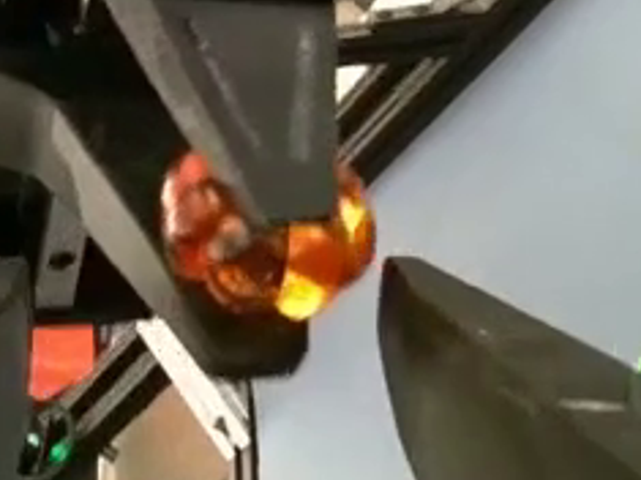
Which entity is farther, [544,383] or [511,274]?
[511,274]

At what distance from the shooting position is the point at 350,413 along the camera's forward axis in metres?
0.445

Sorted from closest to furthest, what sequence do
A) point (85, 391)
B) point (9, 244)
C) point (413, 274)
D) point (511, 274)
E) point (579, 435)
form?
point (579, 435) → point (413, 274) → point (9, 244) → point (511, 274) → point (85, 391)

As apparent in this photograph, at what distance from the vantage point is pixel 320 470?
44.0 centimetres

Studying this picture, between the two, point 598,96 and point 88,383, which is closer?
point 598,96

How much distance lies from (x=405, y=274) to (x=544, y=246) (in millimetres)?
308

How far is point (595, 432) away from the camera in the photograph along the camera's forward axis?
2.78 inches

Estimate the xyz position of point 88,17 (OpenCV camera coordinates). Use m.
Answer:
(-0.041, -0.040, 0.152)

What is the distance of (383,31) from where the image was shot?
0.491 metres

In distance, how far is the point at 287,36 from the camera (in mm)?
112

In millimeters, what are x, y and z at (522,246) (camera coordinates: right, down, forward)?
(83, 2, 409)

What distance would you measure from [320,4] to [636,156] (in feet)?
0.956

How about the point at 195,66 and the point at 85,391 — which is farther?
the point at 85,391

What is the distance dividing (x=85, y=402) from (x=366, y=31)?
364 millimetres

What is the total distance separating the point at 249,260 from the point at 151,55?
0.029 meters

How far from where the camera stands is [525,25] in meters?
0.495

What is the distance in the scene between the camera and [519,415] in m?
0.080

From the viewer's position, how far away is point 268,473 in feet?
1.556

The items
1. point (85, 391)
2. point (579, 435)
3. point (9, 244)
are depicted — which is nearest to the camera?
point (579, 435)

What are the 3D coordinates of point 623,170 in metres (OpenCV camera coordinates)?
(0.117, -0.029, 0.384)

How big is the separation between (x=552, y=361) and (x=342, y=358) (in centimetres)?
39.6

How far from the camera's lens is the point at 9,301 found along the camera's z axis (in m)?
0.082

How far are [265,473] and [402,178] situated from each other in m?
0.177
